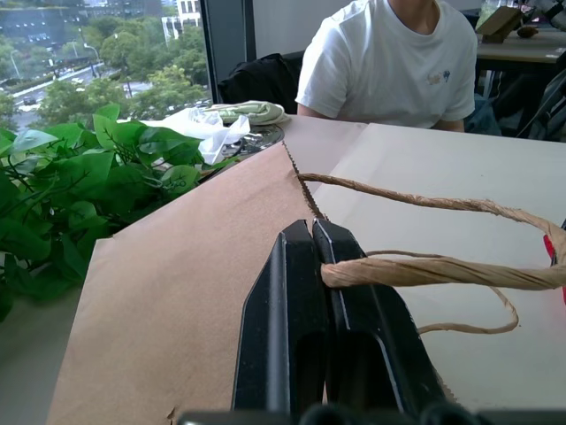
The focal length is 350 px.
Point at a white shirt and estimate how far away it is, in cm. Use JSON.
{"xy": [389, 62], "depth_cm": 83.5}
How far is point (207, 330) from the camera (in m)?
0.114
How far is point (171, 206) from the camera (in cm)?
19.6
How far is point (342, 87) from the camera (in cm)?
83.5
